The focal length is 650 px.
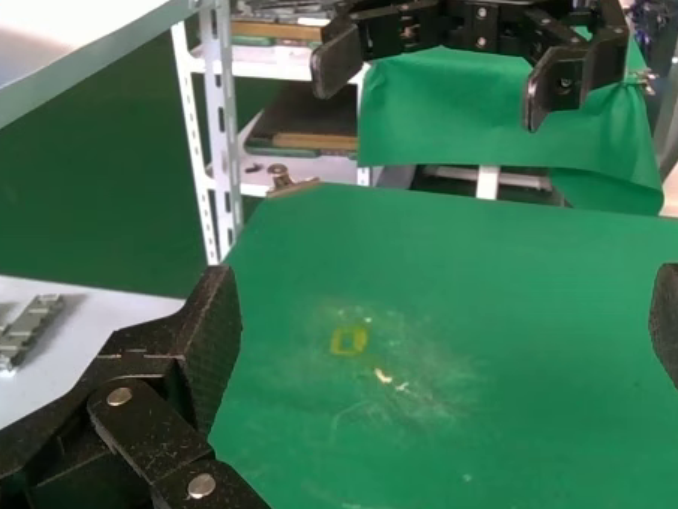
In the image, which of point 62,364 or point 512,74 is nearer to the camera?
point 62,364

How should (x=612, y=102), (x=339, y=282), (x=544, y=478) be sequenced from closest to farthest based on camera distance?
1. (x=544, y=478)
2. (x=339, y=282)
3. (x=612, y=102)

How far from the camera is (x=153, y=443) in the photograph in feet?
0.329

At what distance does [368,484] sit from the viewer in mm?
483

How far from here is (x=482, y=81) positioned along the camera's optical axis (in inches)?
50.33

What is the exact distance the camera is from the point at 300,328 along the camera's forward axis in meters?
0.620

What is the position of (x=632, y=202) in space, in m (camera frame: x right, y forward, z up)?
(0.597, 1.274, 0.105)

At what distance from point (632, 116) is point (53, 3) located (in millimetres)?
1072

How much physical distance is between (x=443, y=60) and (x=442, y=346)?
33.01 inches

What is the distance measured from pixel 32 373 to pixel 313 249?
313 millimetres

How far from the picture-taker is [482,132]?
1.326 metres

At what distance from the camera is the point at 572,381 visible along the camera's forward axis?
0.568 metres

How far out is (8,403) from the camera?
2.173 ft

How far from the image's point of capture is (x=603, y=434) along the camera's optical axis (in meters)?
0.520

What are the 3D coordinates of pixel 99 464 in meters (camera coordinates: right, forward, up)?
(-0.037, 0.105, -0.033)

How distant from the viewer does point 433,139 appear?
1.360 metres

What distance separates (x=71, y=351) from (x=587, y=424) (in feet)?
1.739

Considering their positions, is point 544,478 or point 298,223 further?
point 298,223

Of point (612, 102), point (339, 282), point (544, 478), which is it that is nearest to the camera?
point (544, 478)

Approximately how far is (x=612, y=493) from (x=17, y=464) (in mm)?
478

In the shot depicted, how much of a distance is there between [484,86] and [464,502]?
984 mm

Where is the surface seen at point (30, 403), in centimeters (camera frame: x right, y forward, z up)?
(-29.7, 66.0, -14.4)

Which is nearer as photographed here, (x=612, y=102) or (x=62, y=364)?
(x=62, y=364)
